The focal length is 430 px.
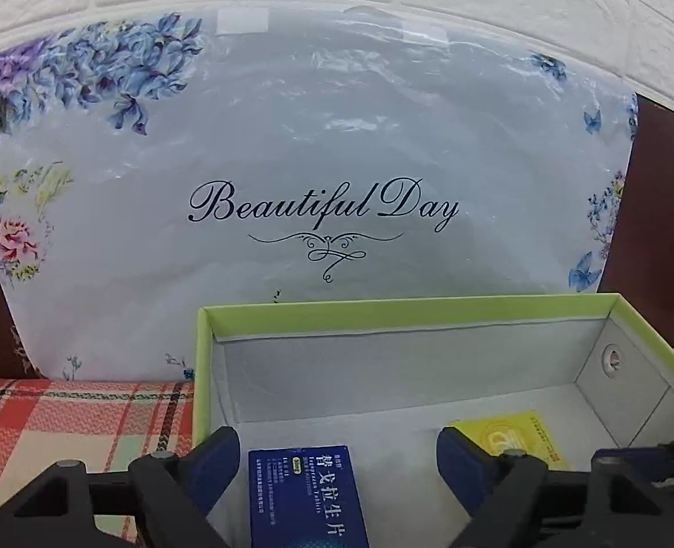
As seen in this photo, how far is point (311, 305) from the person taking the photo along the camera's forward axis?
22.6 cm

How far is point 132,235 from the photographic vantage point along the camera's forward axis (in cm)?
25.3

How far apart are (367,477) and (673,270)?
36.4 cm

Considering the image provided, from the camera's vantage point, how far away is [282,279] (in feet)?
0.94

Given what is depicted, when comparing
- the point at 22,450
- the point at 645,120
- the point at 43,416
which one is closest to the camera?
the point at 22,450

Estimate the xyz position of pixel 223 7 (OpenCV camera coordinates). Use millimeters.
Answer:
(-65, -160, 215)

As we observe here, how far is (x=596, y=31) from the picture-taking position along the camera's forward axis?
255 mm

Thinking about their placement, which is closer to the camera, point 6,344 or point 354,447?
point 354,447

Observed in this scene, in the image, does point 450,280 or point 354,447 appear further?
point 450,280

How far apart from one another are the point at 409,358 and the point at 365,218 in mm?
92

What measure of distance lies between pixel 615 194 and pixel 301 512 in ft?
1.06

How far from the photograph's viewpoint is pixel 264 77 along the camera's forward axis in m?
0.23

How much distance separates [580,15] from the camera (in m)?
0.25

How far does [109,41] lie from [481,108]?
9.12 inches

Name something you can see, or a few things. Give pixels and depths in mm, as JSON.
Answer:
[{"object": "blue medicine box", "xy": [307, 498], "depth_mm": 192}, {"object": "open cardboard box", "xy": [652, 338], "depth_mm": 227}, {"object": "red plaid tablecloth", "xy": [25, 431], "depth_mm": 230}]

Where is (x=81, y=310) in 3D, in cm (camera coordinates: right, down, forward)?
(-18.2, 2.1, 26.9)

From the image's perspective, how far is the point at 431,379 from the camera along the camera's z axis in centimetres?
26.4

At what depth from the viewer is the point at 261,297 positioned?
28.9 centimetres
